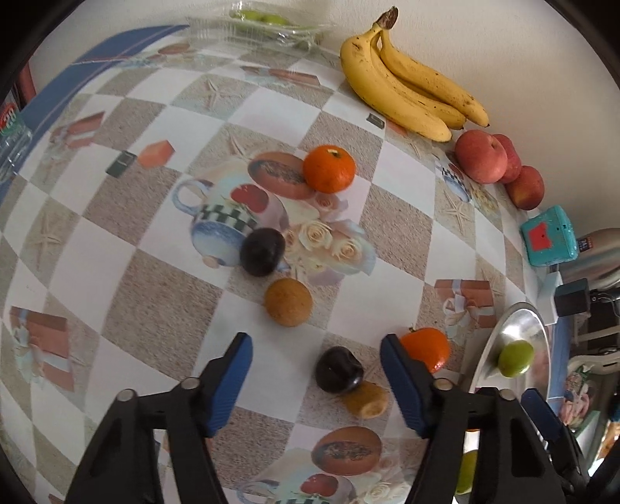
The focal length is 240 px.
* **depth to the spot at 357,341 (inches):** 5.7
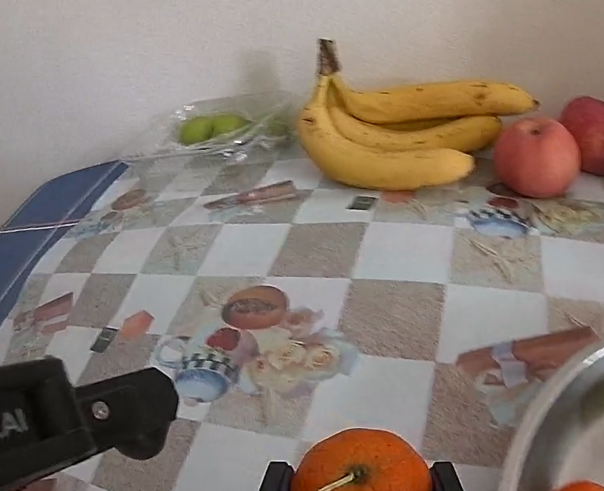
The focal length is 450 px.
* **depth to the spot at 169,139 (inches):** 21.7
